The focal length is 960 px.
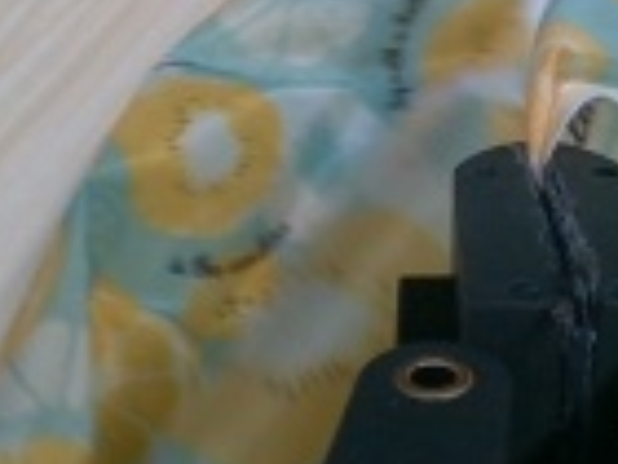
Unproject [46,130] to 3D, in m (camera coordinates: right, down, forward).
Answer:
(-0.071, -0.029, 0.277)

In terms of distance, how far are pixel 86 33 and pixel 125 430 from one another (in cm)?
13.4

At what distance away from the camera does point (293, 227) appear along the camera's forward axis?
0.741ft

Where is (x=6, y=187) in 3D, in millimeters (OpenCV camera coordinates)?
(-78, -12, 267)

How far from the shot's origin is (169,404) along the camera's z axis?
213 mm

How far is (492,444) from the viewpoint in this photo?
0.065 m

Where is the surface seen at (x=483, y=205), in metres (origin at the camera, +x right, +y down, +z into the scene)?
(0.020, -0.003, 0.108)

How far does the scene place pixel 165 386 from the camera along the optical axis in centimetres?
21.4

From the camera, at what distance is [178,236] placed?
0.740 feet

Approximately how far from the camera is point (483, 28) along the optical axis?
23.5cm

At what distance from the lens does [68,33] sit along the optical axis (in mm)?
294

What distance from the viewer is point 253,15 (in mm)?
259

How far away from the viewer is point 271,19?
25.6 cm
